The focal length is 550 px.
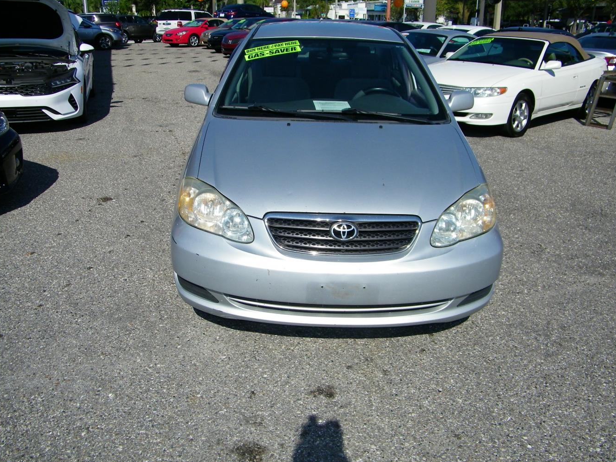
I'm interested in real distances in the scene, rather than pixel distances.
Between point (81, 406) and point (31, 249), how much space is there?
7.05 ft

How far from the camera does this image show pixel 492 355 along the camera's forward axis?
3.14m

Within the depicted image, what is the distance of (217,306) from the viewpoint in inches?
115

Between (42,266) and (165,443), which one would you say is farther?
(42,266)

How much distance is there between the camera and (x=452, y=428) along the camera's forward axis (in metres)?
2.58

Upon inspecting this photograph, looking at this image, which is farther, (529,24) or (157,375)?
(529,24)

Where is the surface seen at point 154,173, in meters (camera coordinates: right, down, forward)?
(-1.77, -0.66, 6.35)

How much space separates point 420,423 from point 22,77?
289 inches

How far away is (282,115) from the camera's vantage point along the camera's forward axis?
3727 millimetres

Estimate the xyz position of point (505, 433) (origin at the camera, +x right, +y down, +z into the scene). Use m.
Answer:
(0.92, 0.94, 2.56)

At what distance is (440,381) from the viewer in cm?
291

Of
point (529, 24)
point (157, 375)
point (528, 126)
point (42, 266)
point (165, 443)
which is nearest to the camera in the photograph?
point (165, 443)

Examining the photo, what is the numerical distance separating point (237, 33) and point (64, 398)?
1830 cm

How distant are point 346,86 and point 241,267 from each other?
1.96 meters

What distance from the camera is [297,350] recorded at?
3150mm

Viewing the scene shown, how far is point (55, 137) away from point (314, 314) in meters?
6.45

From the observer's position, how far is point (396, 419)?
8.64 feet

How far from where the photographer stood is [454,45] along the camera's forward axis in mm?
12796

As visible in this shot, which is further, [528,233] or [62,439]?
[528,233]

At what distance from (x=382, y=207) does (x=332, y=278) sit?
0.46 meters

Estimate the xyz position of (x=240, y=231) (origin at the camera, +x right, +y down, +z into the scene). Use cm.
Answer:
(-35, 0, 283)

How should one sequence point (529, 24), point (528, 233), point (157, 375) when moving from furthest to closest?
point (529, 24) > point (528, 233) > point (157, 375)

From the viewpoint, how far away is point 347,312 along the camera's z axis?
283 cm
